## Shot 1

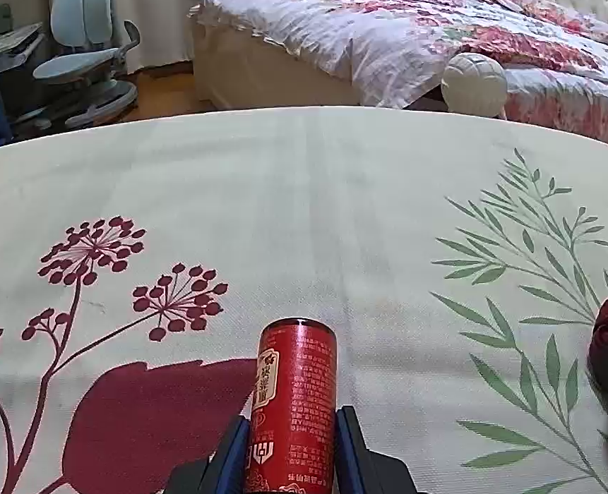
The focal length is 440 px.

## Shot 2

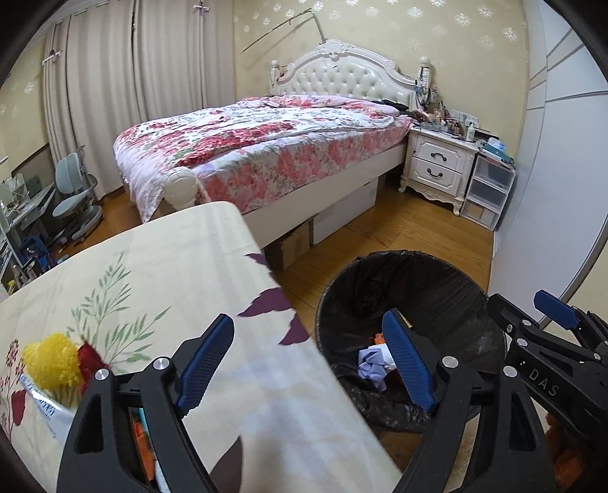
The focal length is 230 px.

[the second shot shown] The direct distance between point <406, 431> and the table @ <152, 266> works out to 32 centimetres.
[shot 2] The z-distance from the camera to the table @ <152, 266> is 23 centimetres.
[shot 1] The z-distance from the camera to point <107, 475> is 11 centimetres.
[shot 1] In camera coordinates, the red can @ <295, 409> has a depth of 10 centimetres.
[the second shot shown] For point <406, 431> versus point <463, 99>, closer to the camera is point <406, 431>.
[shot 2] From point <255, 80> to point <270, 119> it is 241 centimetres.
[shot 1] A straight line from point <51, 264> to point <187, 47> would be 271 centimetres long.
